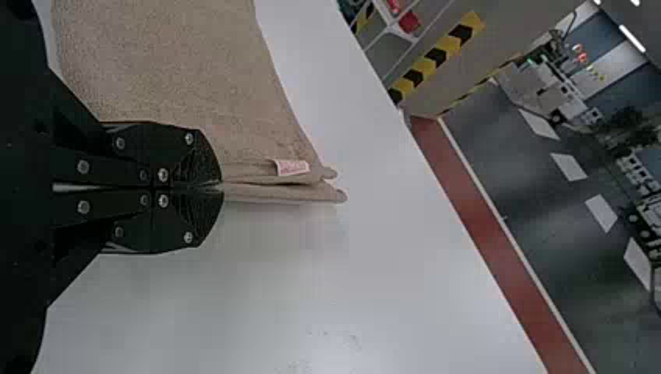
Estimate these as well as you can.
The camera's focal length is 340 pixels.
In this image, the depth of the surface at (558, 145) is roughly 6.6 m.
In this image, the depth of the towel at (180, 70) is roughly 0.3 m.
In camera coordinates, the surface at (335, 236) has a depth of 0.3 m.
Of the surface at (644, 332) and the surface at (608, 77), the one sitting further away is the surface at (608, 77).
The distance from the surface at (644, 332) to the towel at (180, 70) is 5.1 m.
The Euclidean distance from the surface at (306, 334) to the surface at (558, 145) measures 7.8 m.
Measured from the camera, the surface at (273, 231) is 0.3 m away.
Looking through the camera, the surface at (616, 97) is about 9.8 m away.
